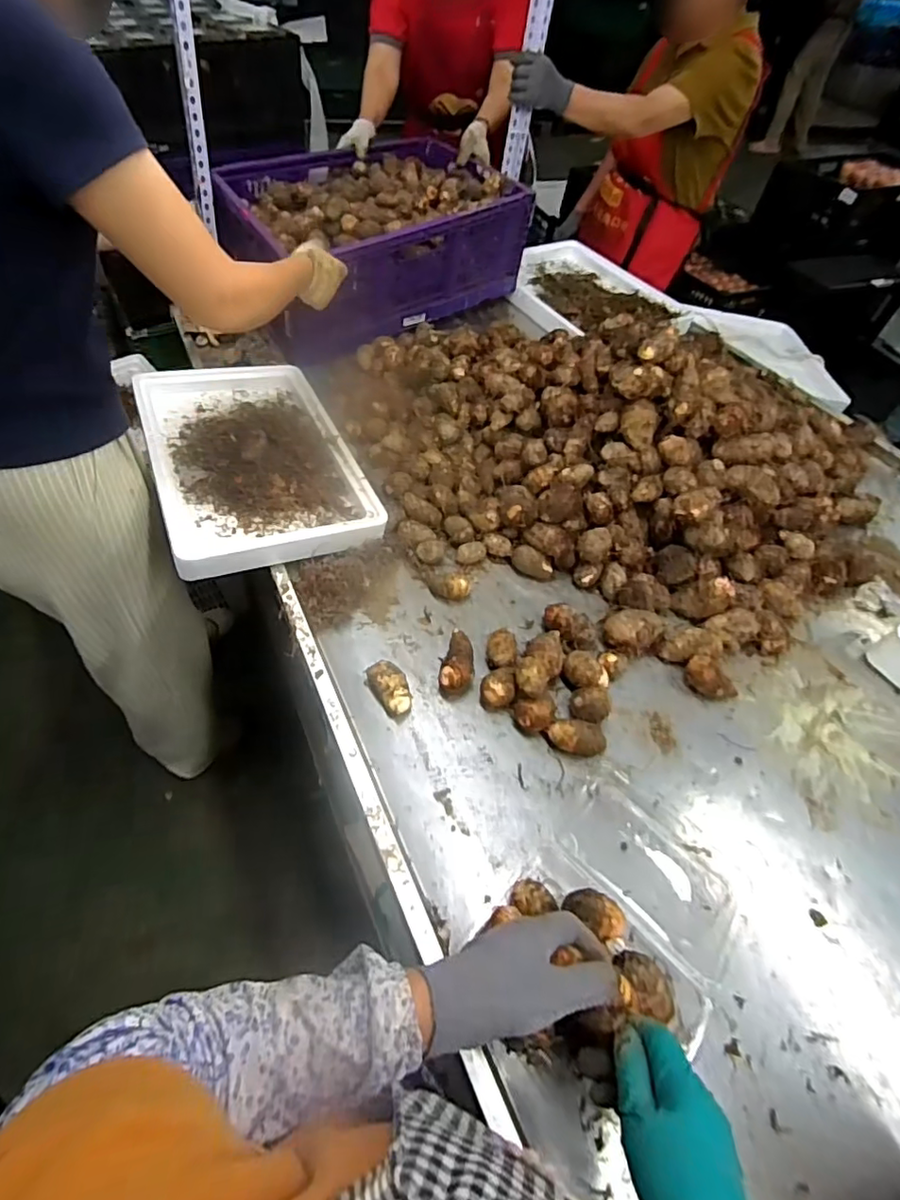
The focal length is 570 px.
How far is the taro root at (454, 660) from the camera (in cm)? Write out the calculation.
Endpoints: (463, 632), (448, 699)
Physical size ≈ 8.4 cm
Size in the image = √((463 − 448)² + (699 − 632)²) = 69 px
Depth = focal length × physical size ÷ size in the image = 570 × 8.4 ÷ 69 = 69.4 cm
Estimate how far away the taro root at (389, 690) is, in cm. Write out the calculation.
Endpoints: (375, 663), (408, 715)
Physical size ≈ 7.5 cm
Size in the image = √((408 − 375)² + (715 − 663)²) = 62 px
Depth = focal length × physical size ÷ size in the image = 570 × 7.5 ÷ 62 = 69.0 cm
